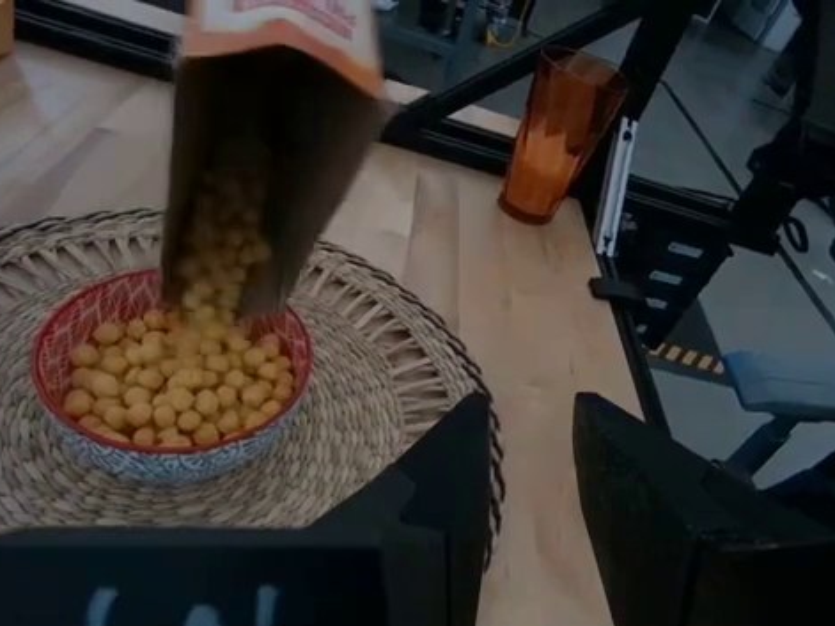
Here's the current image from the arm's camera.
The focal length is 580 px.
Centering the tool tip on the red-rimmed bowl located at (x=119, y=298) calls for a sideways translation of 197 millimeters to the left.
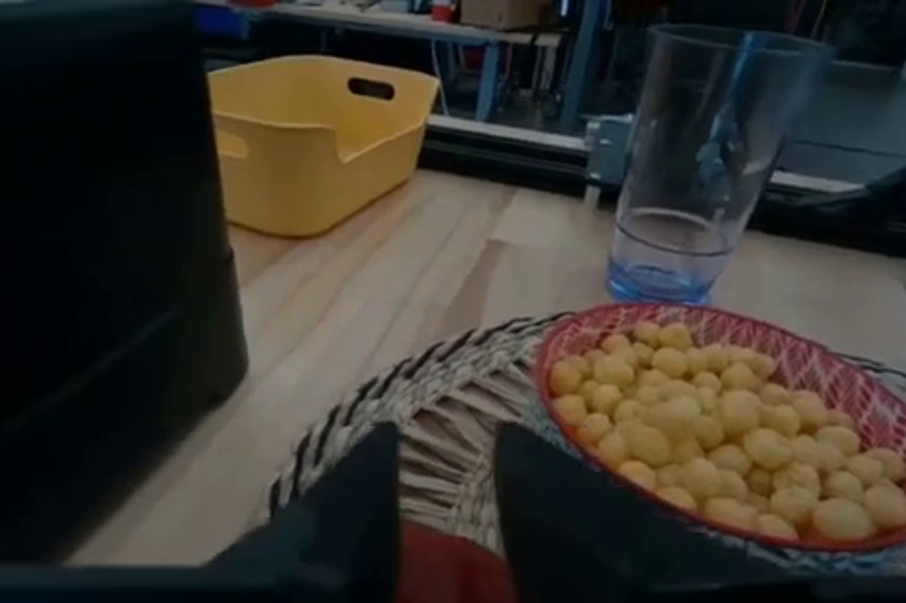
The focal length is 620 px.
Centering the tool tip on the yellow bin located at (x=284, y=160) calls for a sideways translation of 80 millimeters to the left.
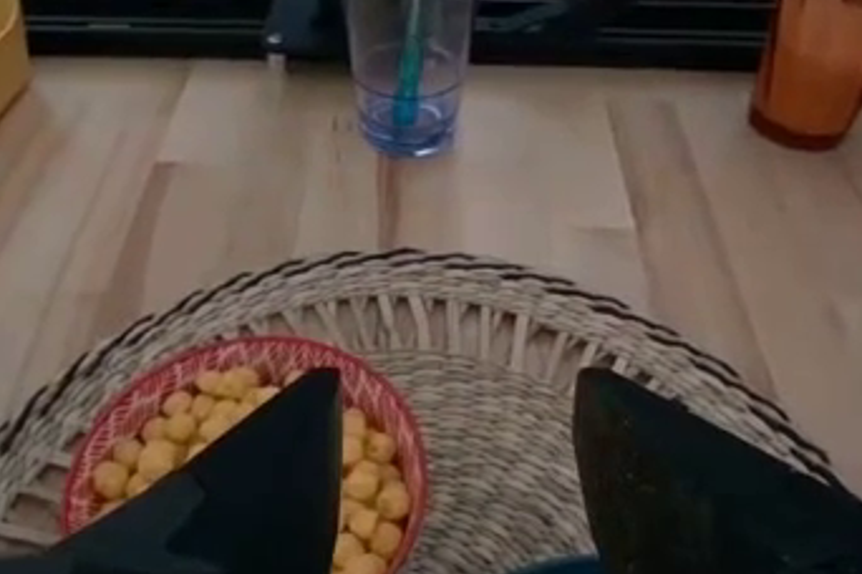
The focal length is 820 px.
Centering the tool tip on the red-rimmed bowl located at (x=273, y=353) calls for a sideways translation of 58 millimeters to the left.
